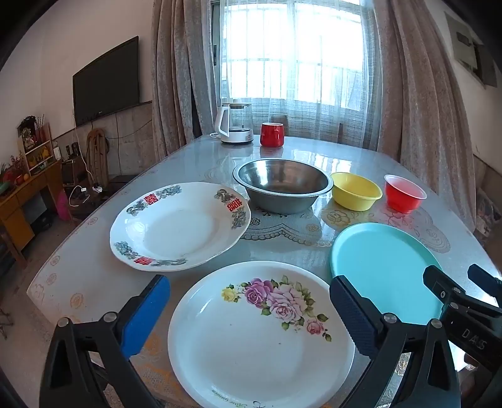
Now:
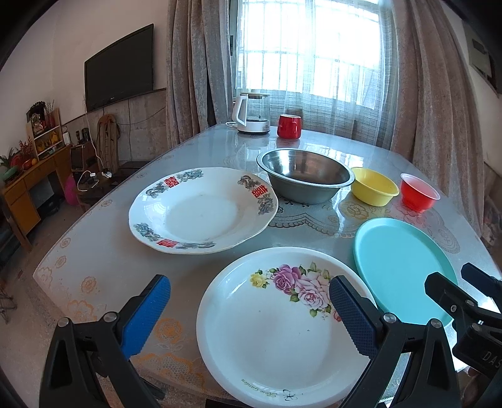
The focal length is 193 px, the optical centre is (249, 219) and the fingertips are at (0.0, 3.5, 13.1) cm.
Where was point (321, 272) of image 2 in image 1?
[294, 285]
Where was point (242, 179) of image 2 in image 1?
[219, 193]
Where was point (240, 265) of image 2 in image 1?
[210, 280]
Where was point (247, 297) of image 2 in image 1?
[218, 311]
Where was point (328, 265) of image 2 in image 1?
[300, 277]
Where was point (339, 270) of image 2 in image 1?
[311, 282]
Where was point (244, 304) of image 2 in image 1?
[215, 318]
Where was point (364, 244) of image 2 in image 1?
[343, 253]
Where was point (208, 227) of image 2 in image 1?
[184, 242]
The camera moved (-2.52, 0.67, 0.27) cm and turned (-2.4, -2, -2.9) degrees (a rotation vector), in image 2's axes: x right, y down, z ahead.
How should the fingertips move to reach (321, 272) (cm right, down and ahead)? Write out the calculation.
Match in image 1: (294, 285)
Lens distortion: too large to triangulate
Estimated depth ≈ 18.0 cm
Right of the camera ≈ 7.3 cm
Down from the camera ≈ 5.4 cm
Offset = (right, down, depth) − fingertips = (7.3, 5.4, 18.0) − (0.0, 3.5, 13.1) = (7.3, 1.9, 4.9) cm
Between the fingers? no
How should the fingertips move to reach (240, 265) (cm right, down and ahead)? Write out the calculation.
Match in image 1: (210, 280)
Lens distortion: too large to triangulate
Estimated depth ≈ 17.2 cm
Right of the camera = (x − centre x) × depth ÷ focal length = (240 − 249) × 17.2 ÷ 193 = -0.8 cm
Down from the camera = (y − centre y) × depth ÷ focal length = (265 − 219) × 17.2 ÷ 193 = 4.1 cm
Offset = (right, down, depth) − fingertips = (-0.8, 4.1, 17.2) − (0.0, 3.5, 13.1) = (-0.8, 0.6, 4.1) cm
Between the fingers? no
